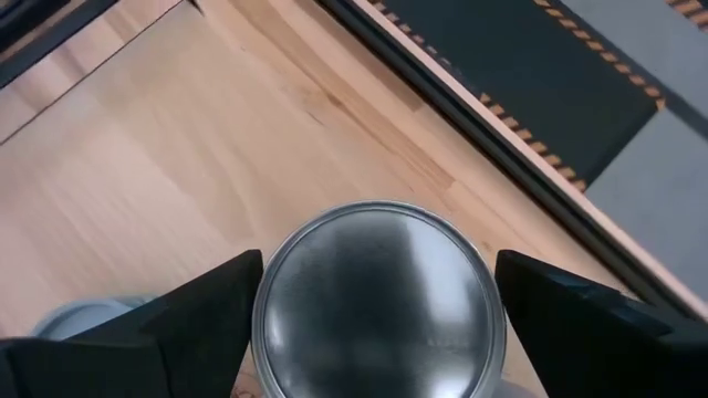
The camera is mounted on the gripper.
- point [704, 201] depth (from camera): 0.359m
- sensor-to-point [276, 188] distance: 0.203m
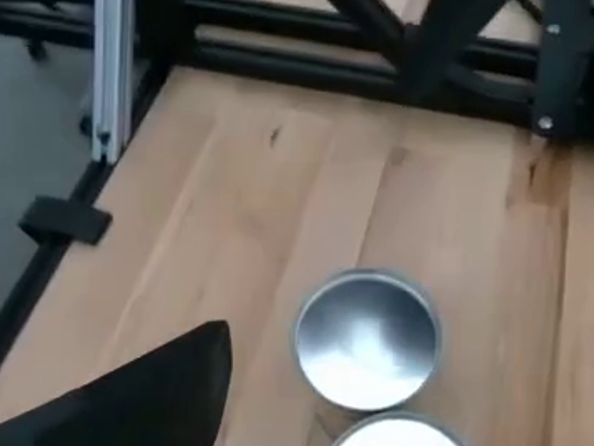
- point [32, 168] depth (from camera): 1.548m
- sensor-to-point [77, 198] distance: 0.417m
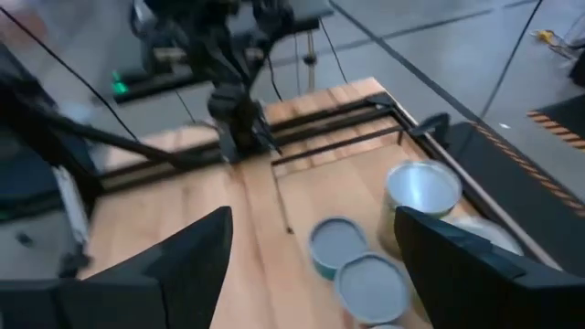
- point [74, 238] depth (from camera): 0.593m
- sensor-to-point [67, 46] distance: 3.257m
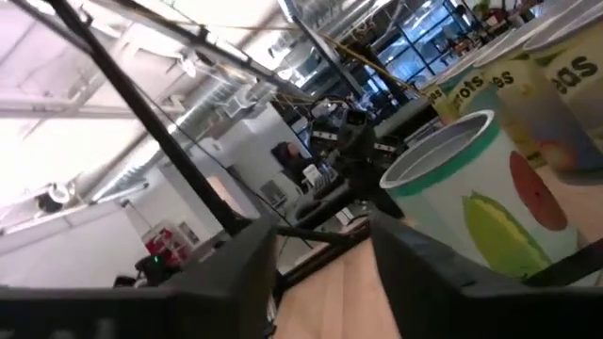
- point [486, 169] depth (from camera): 0.130m
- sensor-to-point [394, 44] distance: 4.517m
